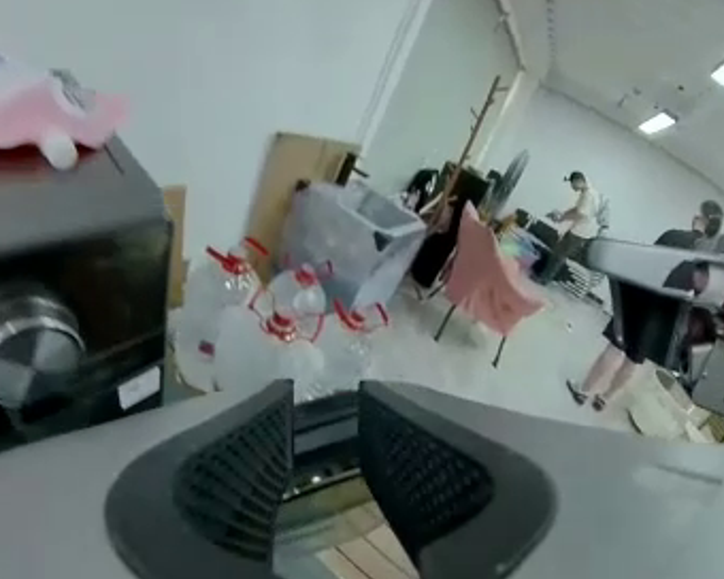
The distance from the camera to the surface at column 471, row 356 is 91 in.
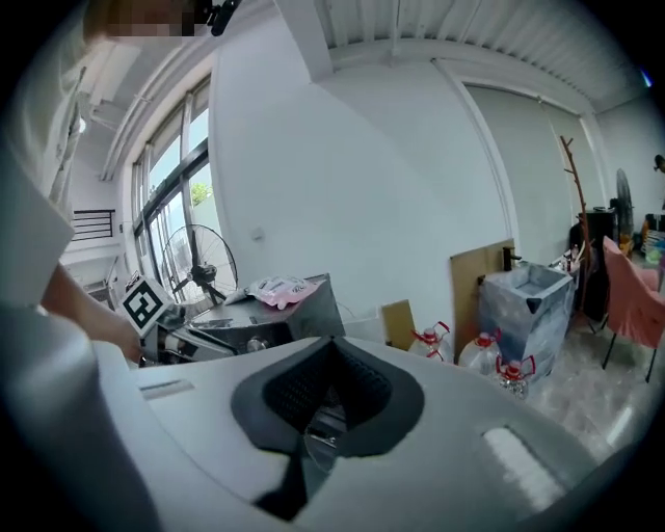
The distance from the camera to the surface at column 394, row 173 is 36 in.
